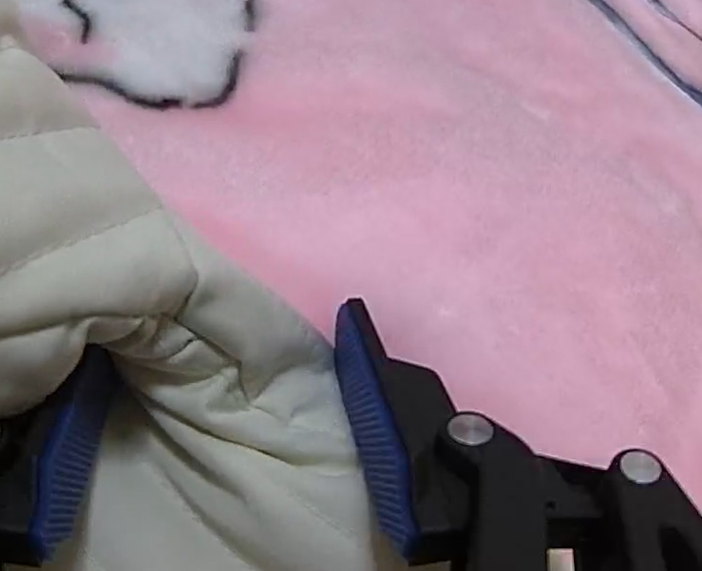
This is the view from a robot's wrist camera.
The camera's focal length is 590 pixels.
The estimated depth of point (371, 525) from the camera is 10.2 centimetres.
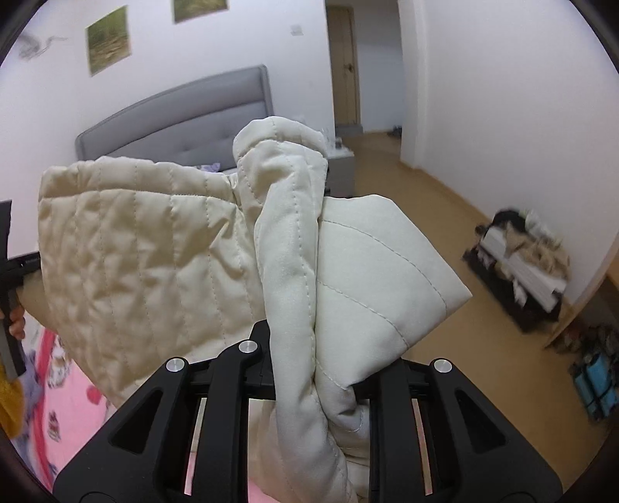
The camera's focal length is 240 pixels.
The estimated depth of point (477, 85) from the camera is 106.4 centimetres.
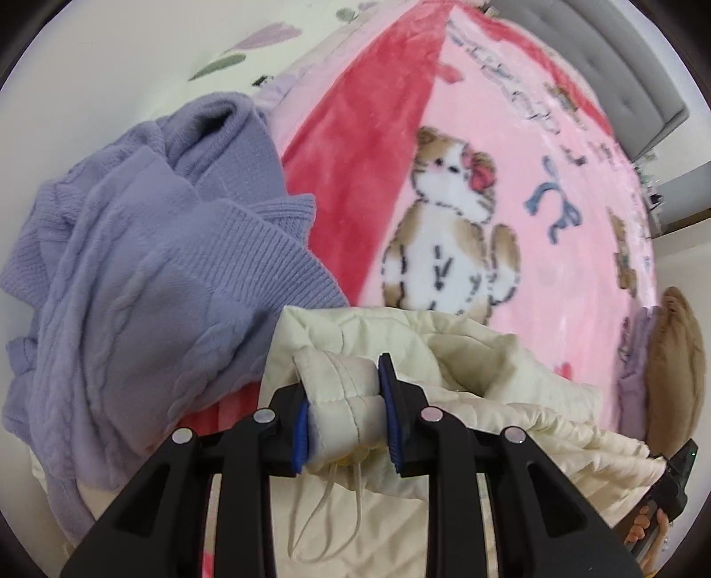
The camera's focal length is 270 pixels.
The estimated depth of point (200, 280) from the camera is 15.2 centimetres.
